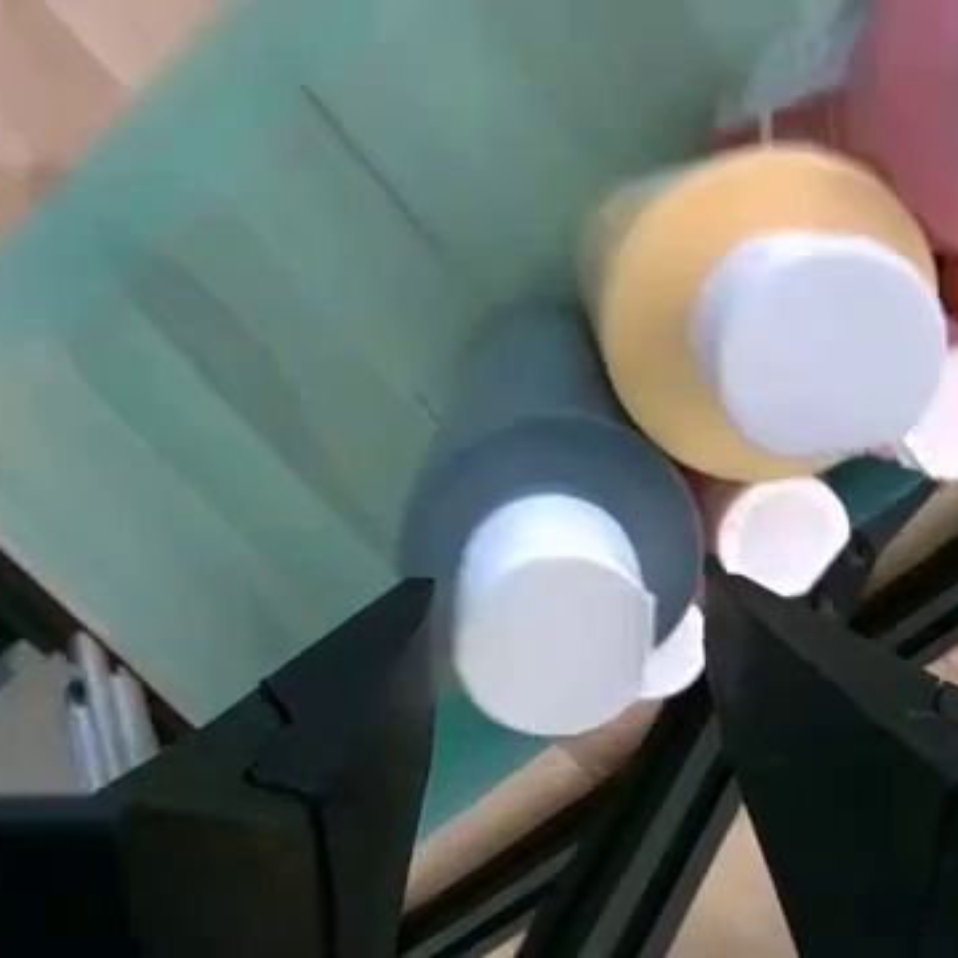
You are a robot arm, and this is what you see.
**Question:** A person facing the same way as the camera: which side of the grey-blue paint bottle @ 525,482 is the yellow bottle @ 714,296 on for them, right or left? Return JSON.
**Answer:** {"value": "right"}

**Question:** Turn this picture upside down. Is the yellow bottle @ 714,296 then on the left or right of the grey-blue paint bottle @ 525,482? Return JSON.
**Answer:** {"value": "left"}

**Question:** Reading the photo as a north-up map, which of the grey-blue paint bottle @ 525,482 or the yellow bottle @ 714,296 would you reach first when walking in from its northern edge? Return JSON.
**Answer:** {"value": "the yellow bottle"}

